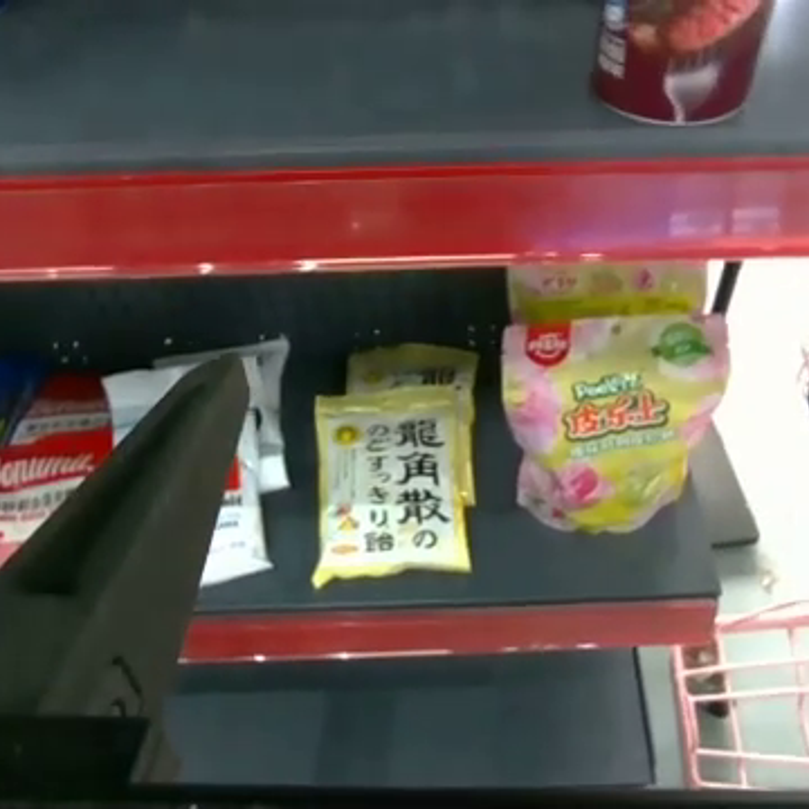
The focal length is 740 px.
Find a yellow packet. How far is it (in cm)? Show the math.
Pixel: (389, 437)
Edge pixels: (320, 489), (455, 483)
Size in pixels = √((455 − 320)² + (489 − 483)²) = 135 px
Real size ≈ 12.1 cm
Distance = focal length × real size / size in pixels = 740 × 12.1 / 135 = 66.3 cm
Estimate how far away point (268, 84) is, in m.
0.326
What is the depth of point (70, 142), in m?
0.293
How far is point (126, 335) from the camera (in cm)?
76.3
